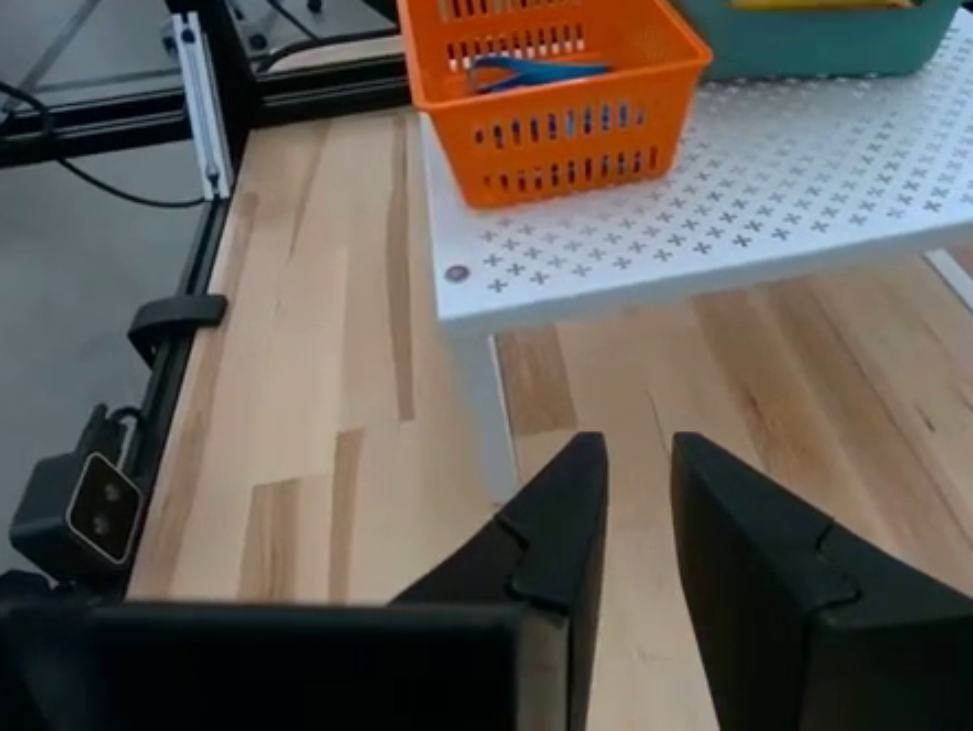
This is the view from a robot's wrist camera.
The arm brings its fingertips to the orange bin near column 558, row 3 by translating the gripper 2 centimeters left, 9 centimeters up and 32 centimeters forward.
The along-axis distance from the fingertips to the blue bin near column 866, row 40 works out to 28 centimeters.
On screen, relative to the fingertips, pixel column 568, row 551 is lower.
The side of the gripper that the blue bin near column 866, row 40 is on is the right.
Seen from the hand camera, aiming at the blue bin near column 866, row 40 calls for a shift up.
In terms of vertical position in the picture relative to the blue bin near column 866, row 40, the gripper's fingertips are further down.
